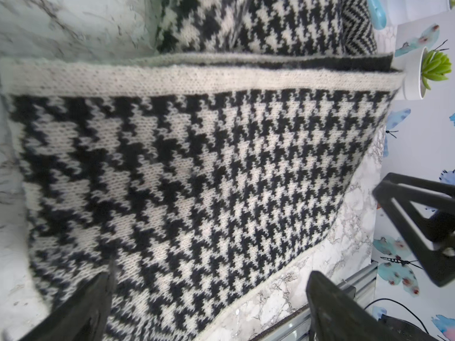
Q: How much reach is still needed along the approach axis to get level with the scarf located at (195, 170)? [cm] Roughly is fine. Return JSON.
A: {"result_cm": 7}
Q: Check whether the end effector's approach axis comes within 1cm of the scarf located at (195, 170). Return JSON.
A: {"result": false}
